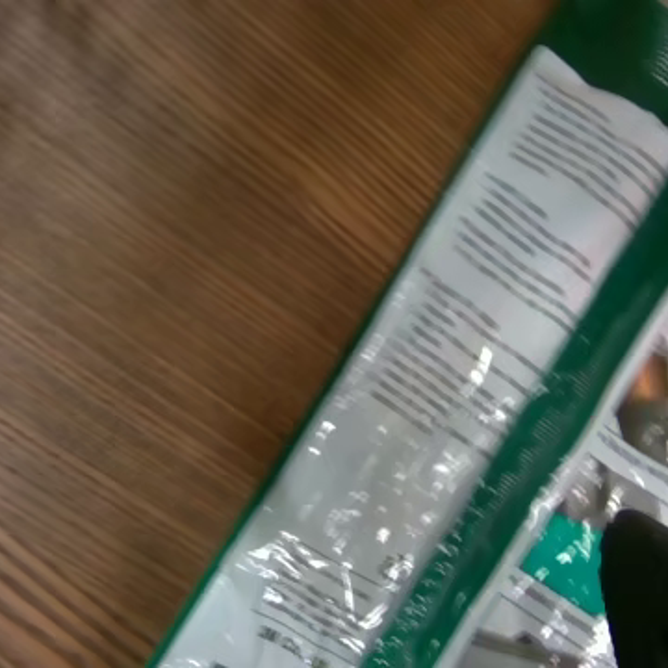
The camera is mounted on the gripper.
To center on the package at 613,316, the arm must translate right.
The along-axis distance from the fingertips to the package at 613,316 works out to 9 cm.
